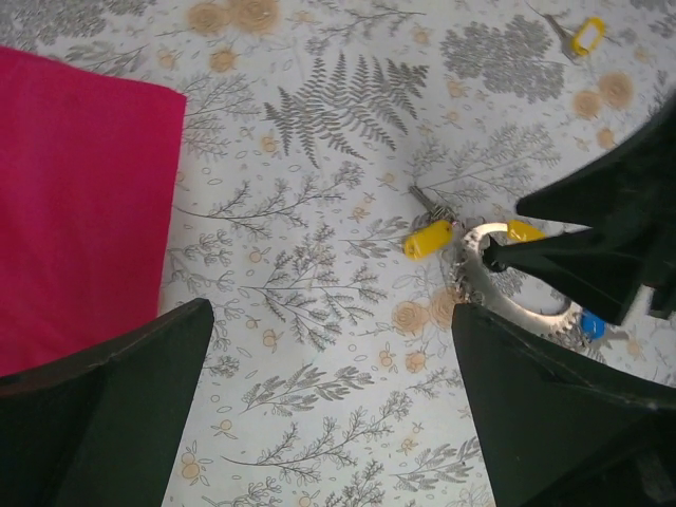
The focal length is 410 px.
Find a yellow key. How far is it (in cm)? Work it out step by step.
Position in the image: (435, 237)
Endpoints: (405, 252), (451, 228)
Span in pixels = sqrt((451 - 405)**2 + (252 - 228)**2) = 52 px
Actual span ~ 4.7 cm
Distance from the camera = focal length * actual span / span in pixels = 410 * 4.7 / 52 = 37.1 cm
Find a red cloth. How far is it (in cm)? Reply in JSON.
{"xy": [90, 142], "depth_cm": 30.4}
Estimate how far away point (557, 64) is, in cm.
40.5
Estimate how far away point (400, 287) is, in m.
0.357
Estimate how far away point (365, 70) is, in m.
0.368
